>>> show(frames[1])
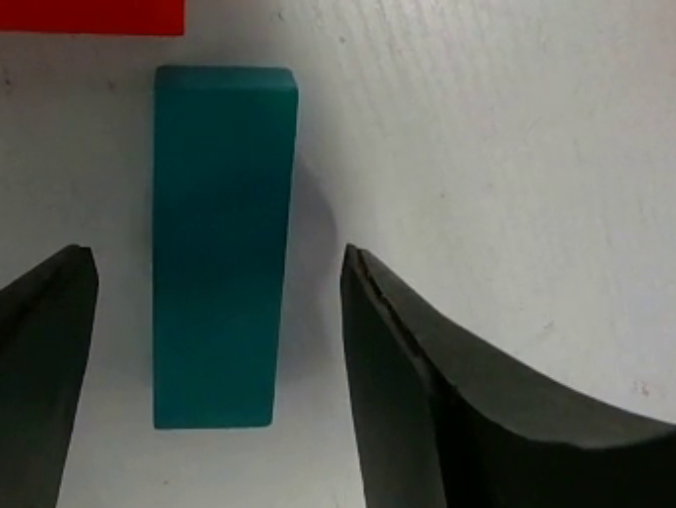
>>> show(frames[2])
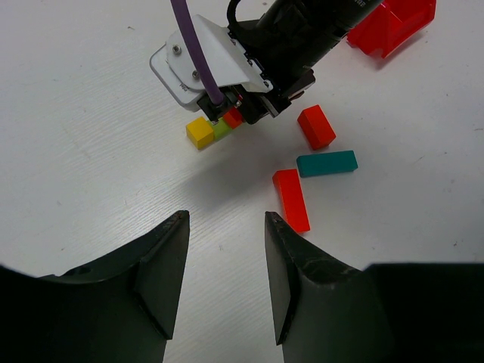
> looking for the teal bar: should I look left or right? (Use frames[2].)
right
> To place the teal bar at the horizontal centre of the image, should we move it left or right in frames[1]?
right
